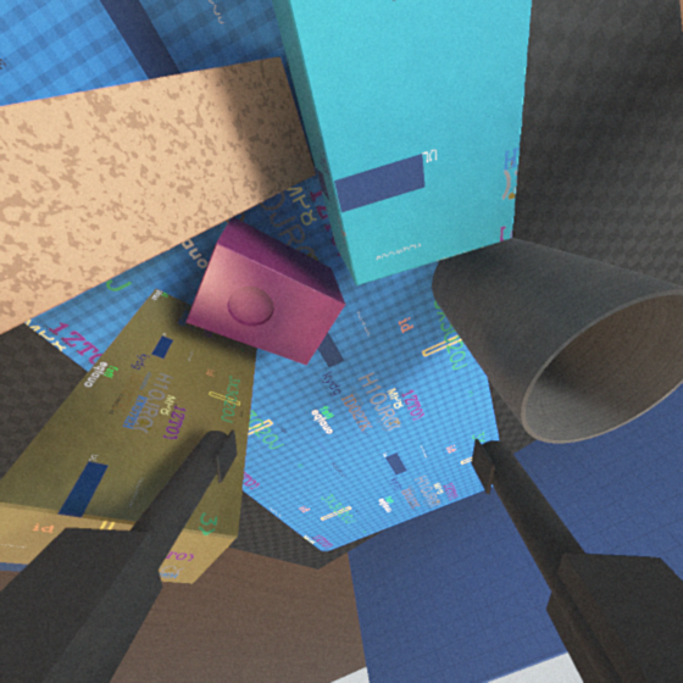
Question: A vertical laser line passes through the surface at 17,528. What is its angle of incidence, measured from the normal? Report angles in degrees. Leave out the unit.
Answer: 0

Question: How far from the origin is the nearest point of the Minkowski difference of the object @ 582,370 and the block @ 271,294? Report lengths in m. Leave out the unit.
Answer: 0.077

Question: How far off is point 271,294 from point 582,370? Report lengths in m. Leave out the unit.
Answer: 0.199

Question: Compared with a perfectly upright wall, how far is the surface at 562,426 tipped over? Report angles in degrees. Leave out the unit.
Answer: 3

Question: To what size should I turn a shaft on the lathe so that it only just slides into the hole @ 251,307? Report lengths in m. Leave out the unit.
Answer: 0.025

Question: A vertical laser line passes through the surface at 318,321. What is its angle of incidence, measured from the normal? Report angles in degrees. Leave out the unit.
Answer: 0

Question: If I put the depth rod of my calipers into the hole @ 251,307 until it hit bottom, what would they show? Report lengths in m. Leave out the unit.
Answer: 0.004

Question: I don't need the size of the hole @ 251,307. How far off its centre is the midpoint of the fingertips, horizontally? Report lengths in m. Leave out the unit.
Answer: 0.052

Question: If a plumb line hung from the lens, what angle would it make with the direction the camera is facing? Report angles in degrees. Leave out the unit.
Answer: 35

